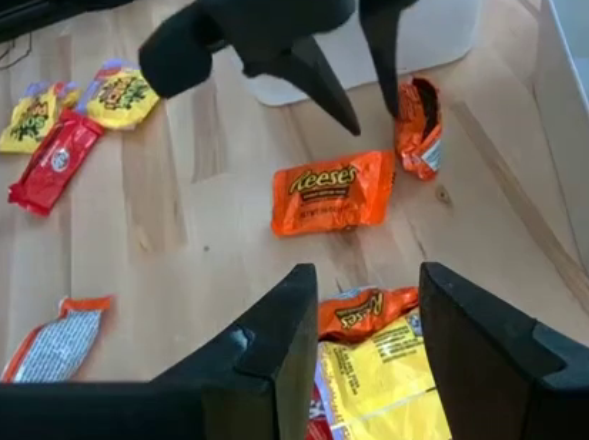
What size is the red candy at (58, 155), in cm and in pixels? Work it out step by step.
Actual span ~ 8.5 cm
Opposite edges: (24, 207), (85, 117)
Span in pixels = sqrt((85 - 24)**2 + (207 - 117)**2) = 109 px
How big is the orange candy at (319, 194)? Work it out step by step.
Actual span ~ 7.9 cm
Opposite edges: (275, 201), (390, 185)
Span in pixels = sqrt((390 - 275)**2 + (201 - 185)**2) = 116 px
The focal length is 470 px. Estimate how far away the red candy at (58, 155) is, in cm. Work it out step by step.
Depth = focal length * actual span / span in pixels = 470 * 8.5 / 109 = 36.7 cm
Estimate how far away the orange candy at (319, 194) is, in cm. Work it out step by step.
Depth = focal length * actual span / span in pixels = 470 * 7.9 / 116 = 32.0 cm
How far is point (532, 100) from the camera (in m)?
0.328
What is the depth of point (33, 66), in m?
0.462
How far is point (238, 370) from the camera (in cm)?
6.0
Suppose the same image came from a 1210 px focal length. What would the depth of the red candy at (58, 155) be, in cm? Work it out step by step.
Depth = focal length * actual span / span in pixels = 1210 * 8.5 / 109 = 94.4 cm
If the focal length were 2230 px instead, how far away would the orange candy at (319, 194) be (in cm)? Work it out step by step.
Depth = focal length * actual span / span in pixels = 2230 * 7.9 / 116 = 151.9 cm
